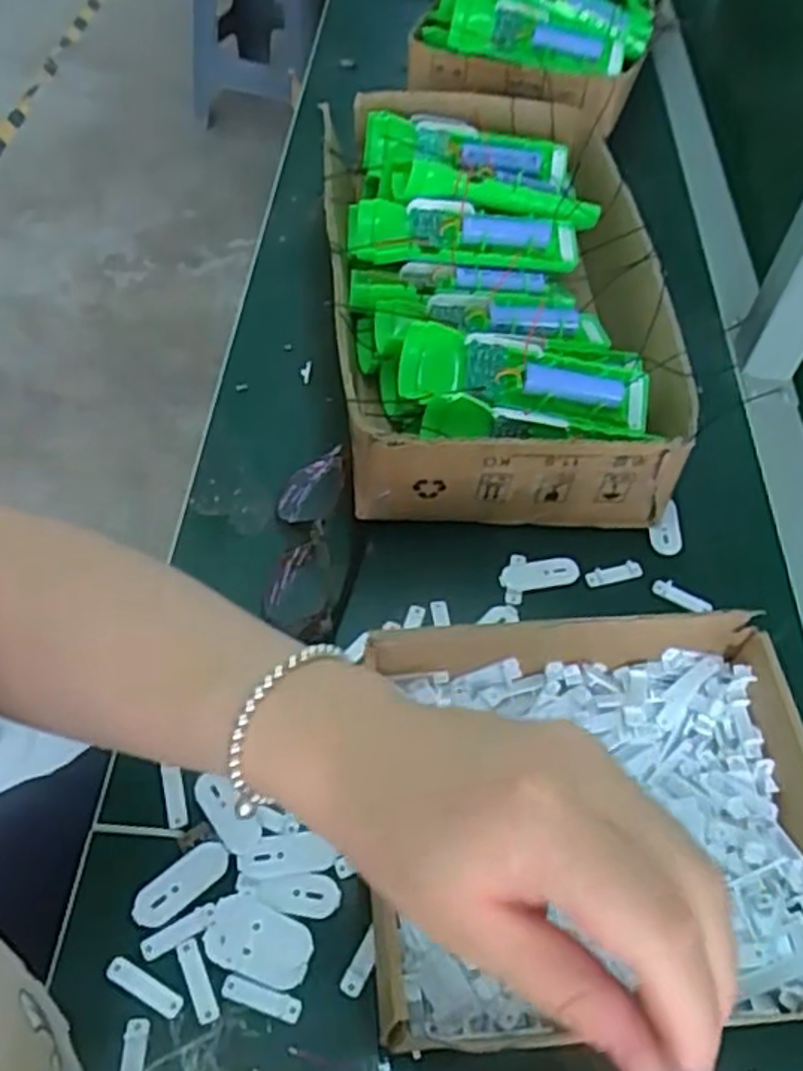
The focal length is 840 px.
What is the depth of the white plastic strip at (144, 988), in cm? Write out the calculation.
Edge pixels: (109, 964), (180, 1012)
Real span ≈ 4.0 cm
Apparent span = √((180 − 109)² + (1012 − 964)²) = 86 px
Distance = focal length × real span / apparent span = 840 × 4.0 / 86 = 39.1 cm
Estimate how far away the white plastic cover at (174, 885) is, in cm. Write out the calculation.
Edge pixels: (134, 921), (226, 850)
Real span ≈ 5.8 cm
Apparent span = √((226 − 134)² + (921 − 850)²) = 116 px
Distance = focal length × real span / apparent span = 840 × 5.8 / 116 = 42.0 cm
